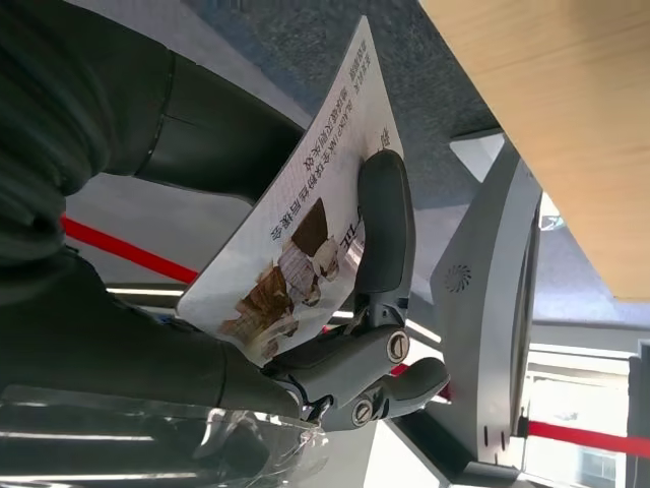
whether pixel (547, 334) is farther from the viewer than pixel (589, 54)
True or false? True
whether pixel (466, 390) is farther from the viewer than pixel (505, 75)
True or false? True
whether pixel (480, 217) is farther from the viewer than pixel (525, 24)
True or false? True
